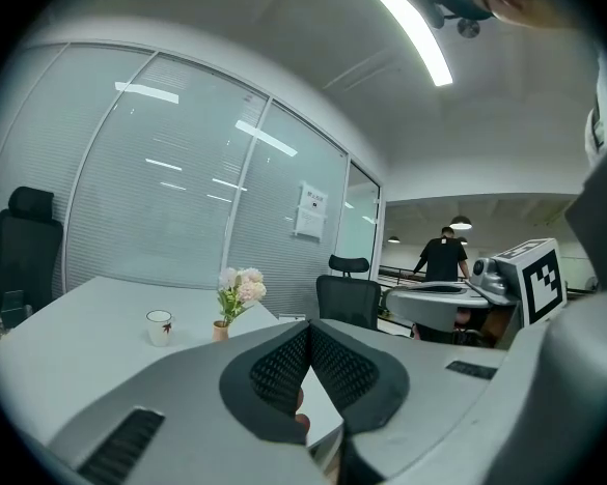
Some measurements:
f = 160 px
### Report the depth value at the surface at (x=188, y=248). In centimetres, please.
89.0

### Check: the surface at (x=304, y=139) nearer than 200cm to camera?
Yes

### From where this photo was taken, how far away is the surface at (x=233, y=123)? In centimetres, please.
97.8

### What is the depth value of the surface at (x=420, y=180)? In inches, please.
79.6

